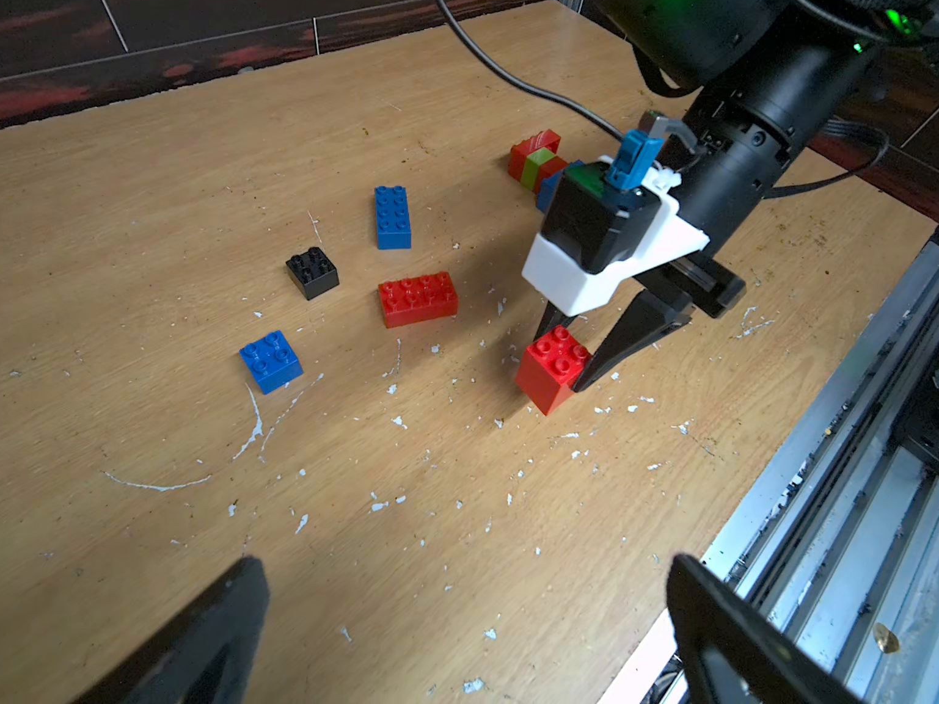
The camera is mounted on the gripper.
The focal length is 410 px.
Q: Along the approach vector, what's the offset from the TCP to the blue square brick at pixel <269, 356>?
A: 20.2 centimetres.
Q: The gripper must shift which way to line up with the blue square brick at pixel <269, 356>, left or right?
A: Left.
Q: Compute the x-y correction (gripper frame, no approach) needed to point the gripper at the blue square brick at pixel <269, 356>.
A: Left: 13.6 centimetres, then down: 5.8 centimetres.
